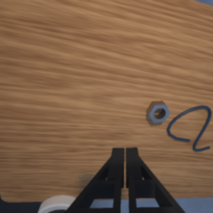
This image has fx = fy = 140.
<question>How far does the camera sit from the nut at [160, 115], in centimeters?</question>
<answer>23.5 centimeters.</answer>
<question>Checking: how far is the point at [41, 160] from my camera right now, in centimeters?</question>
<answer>28.1 centimeters.</answer>
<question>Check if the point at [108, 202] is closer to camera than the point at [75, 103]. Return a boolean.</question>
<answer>False</answer>
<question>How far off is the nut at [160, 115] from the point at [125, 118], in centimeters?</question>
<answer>6.0 centimeters.</answer>
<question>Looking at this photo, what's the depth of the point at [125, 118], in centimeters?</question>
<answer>24.5 centimeters.</answer>
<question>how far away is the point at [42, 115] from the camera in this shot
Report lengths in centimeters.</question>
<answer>24.4 centimeters.</answer>
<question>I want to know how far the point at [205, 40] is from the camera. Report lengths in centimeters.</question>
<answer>19.1 centimeters.</answer>
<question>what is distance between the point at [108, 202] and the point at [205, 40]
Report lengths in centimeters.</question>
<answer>38.2 centimeters.</answer>
